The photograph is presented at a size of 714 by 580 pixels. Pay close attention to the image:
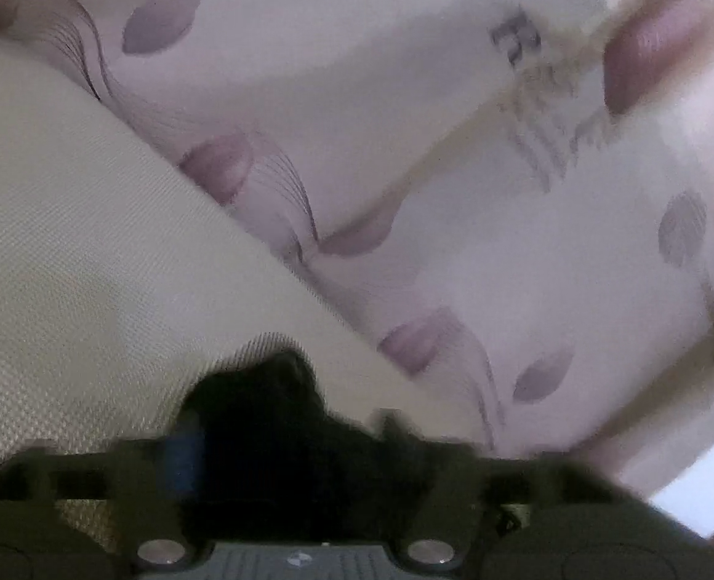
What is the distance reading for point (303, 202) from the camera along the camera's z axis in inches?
15.71

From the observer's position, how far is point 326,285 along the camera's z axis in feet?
1.39

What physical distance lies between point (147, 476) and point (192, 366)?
0.558 ft

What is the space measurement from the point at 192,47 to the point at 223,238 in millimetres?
174

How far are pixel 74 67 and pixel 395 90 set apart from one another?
0.29 meters

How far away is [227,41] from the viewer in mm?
340

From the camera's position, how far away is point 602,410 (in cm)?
51.5

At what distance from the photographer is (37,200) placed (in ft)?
0.70

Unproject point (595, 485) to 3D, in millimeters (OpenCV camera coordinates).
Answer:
(51, 39, 80)

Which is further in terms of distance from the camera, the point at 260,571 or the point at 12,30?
the point at 12,30

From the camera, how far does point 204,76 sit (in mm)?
353

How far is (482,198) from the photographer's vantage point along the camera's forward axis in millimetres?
380

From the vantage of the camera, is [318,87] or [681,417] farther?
[681,417]

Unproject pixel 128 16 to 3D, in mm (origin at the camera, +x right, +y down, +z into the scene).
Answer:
(-194, -249, 320)

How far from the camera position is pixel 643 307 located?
450 mm

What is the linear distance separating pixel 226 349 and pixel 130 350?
7.1 cm

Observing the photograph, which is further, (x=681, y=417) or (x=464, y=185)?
(x=681, y=417)
